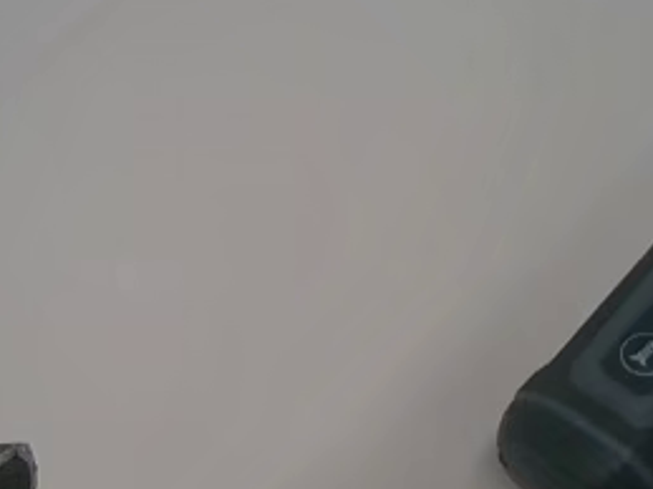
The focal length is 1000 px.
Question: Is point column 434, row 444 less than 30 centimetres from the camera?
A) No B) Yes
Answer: B) Yes

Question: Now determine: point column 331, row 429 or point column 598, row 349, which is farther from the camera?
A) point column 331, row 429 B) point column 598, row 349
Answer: A) point column 331, row 429

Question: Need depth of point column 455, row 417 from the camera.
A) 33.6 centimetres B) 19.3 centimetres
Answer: B) 19.3 centimetres

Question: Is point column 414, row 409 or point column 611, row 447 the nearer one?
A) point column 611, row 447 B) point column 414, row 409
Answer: A) point column 611, row 447

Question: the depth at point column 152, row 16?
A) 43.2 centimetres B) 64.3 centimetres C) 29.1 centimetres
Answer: C) 29.1 centimetres

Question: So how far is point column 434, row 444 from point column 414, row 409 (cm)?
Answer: 0.9 centimetres.

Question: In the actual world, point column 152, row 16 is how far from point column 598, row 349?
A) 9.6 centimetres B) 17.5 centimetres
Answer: B) 17.5 centimetres

